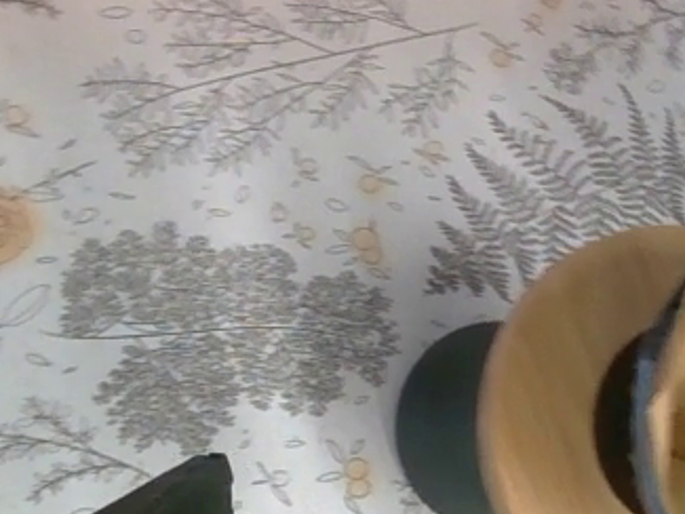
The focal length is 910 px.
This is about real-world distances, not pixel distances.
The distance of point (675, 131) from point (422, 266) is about 15.2 centimetres.
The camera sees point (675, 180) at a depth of 43.2 centimetres.
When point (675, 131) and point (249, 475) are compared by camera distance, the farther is point (675, 131).
